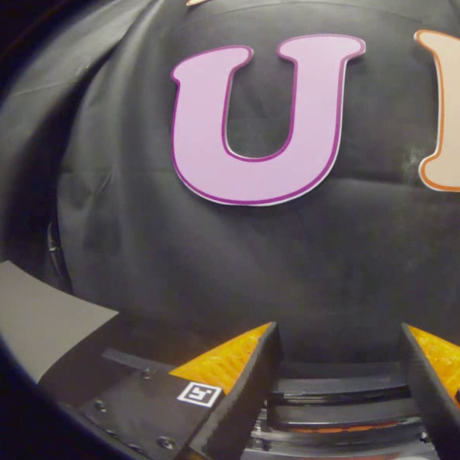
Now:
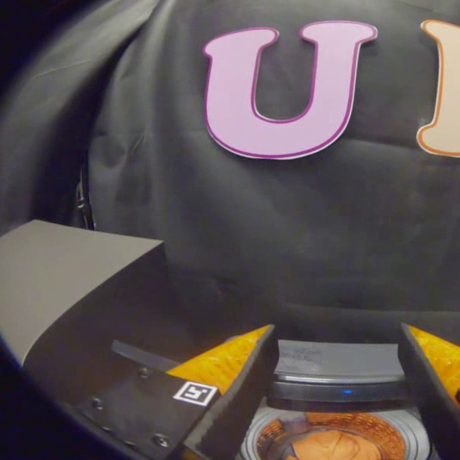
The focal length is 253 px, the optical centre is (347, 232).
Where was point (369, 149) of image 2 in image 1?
[363, 189]
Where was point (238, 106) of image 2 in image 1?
[207, 140]
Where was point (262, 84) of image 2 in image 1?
[234, 113]
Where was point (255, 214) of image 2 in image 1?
[234, 269]
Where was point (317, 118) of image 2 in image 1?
[300, 153]
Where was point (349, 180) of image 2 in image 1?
[341, 227]
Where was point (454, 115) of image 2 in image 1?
[458, 141]
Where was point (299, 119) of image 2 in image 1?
[279, 155]
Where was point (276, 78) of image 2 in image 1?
[251, 104]
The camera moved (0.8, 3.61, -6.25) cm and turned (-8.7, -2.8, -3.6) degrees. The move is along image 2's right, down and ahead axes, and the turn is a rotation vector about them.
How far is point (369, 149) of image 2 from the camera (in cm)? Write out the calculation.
Same point in image 1: (363, 189)
Lens distortion: too large to triangulate
Depth ≈ 37.1 cm
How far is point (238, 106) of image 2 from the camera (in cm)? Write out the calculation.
Same point in image 1: (207, 140)
Lens distortion: too large to triangulate
Depth ≈ 34.6 cm
